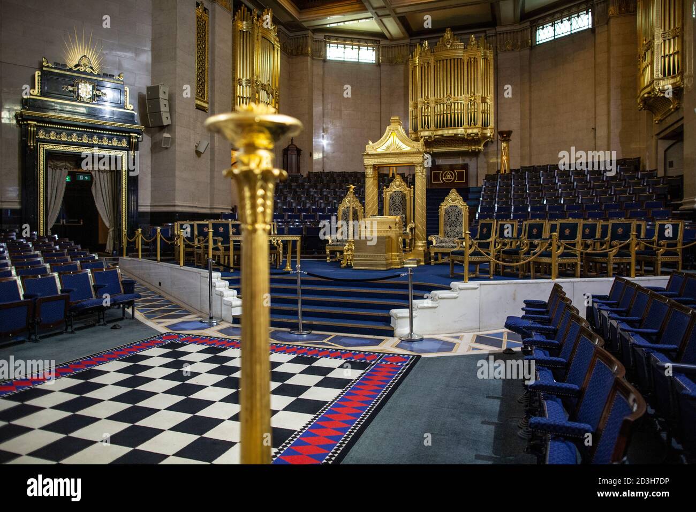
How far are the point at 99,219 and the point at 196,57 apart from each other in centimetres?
516

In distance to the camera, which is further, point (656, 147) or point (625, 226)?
point (656, 147)

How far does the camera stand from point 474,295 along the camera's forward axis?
5.85 meters

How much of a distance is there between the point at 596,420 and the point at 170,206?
1094 centimetres

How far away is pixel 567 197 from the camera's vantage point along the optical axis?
10.0 metres

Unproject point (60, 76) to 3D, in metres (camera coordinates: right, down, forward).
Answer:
(-6.04, -3.76, 9.88)

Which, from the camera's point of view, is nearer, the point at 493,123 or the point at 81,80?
the point at 81,80

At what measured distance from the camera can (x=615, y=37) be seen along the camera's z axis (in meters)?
13.4

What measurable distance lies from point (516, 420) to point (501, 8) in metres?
15.2

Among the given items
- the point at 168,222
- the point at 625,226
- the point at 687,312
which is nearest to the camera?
the point at 687,312

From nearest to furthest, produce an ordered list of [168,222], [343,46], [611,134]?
[168,222], [611,134], [343,46]

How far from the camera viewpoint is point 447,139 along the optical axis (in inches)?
631

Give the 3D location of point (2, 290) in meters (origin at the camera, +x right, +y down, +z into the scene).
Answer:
(-3.91, 0.38, 5.33)

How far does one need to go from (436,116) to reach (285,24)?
6063 mm

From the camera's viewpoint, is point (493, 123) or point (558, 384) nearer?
point (558, 384)

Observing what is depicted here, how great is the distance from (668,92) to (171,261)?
11.2 meters

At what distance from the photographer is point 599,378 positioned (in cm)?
205

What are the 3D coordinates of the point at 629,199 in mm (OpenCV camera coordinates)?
(5649, -1134, 9453)

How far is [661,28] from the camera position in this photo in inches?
407

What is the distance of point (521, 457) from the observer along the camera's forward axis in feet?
8.65

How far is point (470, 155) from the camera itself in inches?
649

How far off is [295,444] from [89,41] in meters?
11.2

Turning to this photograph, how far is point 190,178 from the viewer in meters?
11.8
